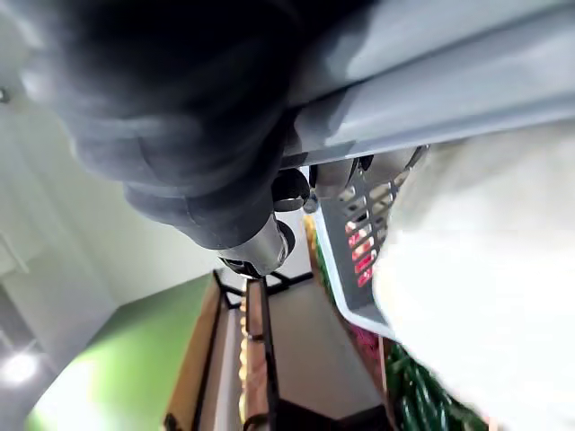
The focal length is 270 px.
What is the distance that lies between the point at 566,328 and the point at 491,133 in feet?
0.157

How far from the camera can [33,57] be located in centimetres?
4.0

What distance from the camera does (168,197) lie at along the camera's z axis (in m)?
0.066

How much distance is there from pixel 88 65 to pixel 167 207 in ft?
0.116

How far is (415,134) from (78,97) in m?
0.066

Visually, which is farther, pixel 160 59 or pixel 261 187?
pixel 261 187

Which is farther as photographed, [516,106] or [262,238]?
[262,238]

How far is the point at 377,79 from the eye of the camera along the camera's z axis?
0.061 meters

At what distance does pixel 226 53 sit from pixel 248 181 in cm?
2.8

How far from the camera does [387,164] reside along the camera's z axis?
4.15 inches

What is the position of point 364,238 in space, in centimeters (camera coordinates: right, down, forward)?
(8.8, 1.5, 28.5)

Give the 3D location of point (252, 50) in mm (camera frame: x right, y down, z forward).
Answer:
(-5, -31, 48)

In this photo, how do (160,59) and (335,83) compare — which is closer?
(160,59)

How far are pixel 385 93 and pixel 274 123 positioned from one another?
0.026m

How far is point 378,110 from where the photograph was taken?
0.062 m

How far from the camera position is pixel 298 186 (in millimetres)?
108

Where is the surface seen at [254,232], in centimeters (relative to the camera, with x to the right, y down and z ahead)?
(-0.8, 0.2, 8.5)

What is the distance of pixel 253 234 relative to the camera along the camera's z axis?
0.280 ft

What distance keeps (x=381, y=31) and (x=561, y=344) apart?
0.260 feet

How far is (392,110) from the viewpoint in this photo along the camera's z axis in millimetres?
61

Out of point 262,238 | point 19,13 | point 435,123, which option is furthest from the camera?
point 262,238

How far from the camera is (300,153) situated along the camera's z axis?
0.079 metres

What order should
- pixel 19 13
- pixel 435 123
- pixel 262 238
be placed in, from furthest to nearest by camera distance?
pixel 262 238 > pixel 435 123 > pixel 19 13
